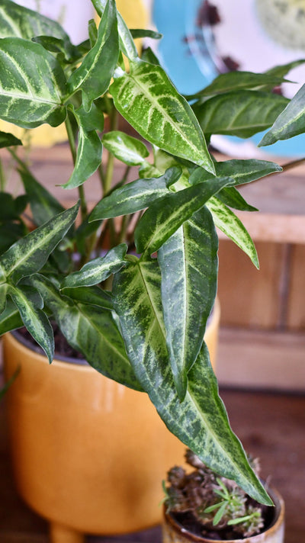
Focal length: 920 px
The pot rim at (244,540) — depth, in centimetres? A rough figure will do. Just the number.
61
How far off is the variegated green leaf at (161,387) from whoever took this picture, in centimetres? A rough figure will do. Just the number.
53
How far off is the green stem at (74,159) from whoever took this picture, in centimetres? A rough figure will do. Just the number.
58
